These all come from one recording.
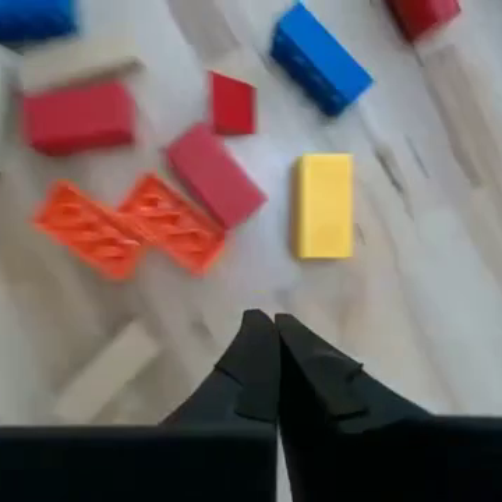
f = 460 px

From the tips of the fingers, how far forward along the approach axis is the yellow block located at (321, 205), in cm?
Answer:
16.2
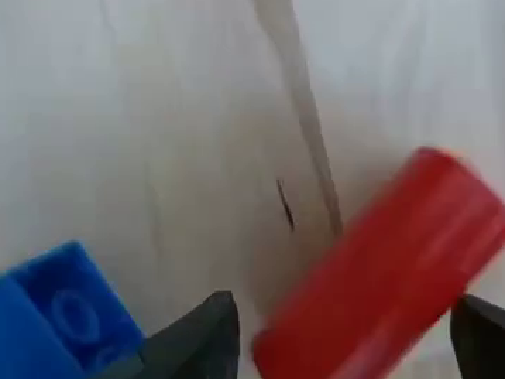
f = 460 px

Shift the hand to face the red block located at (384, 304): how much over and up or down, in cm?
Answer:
right: 0.5; up: 0.9
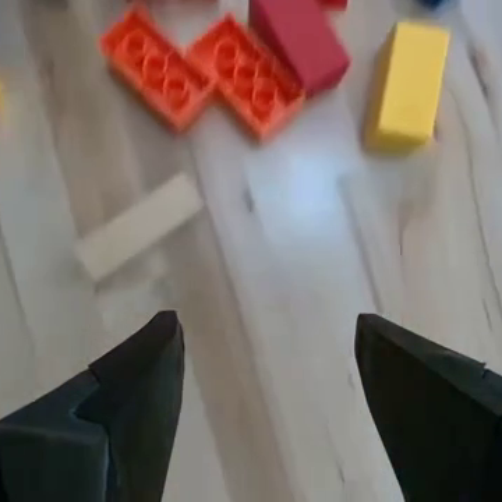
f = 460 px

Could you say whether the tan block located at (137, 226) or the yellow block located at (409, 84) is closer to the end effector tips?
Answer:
tan block
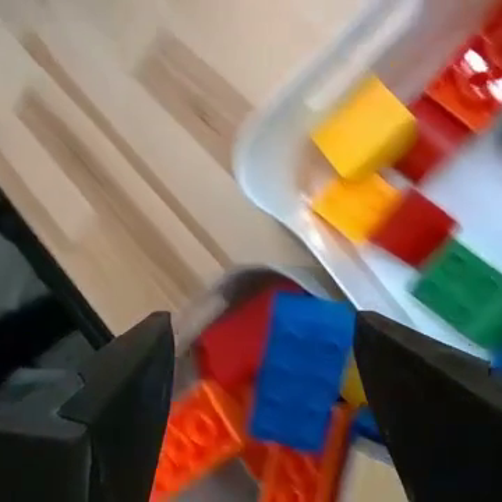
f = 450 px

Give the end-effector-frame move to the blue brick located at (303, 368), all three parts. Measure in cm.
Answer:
right: 1.7; down: 4.8; forward: 5.5
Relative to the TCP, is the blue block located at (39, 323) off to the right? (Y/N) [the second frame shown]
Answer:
N.
